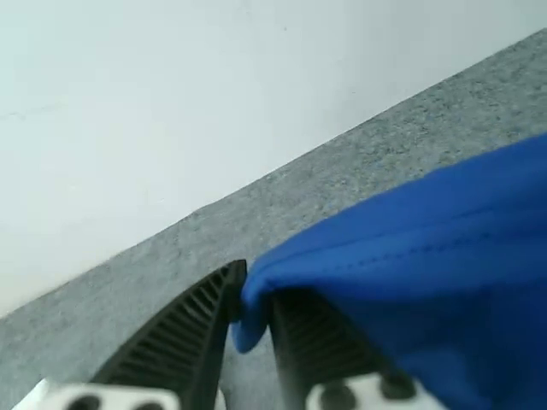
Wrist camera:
Point (x=264, y=46) and point (x=280, y=342): which one is nearer to the camera?
point (x=280, y=342)
Q: distance between point (x=388, y=55) and point (x=52, y=63) in millimeters? Digits only.
273
Point (x=500, y=15) vs point (x=421, y=395), which is nearer the lens?
point (x=421, y=395)
How much is the distance from point (x=421, y=395) to point (x=348, y=53) in millimeters? Digits only.
310
Length of the straight line joining point (x=280, y=342) and point (x=264, y=46) in millimeters? Digits only.
270
At what distance from the camera does point (x=348, y=53) appear in millimeters? Digits only.
332
point (x=388, y=55) further from lens than point (x=52, y=63)
Yes
